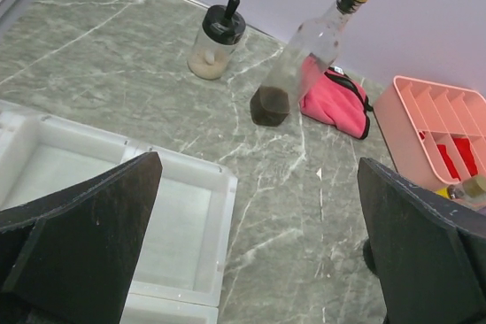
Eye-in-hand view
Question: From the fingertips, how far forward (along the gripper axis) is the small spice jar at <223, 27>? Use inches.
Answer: 13.7 in

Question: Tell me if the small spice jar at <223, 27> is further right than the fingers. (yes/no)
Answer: no

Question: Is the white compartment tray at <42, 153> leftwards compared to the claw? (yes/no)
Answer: yes

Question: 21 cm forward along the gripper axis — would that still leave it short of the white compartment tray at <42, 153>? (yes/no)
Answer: no

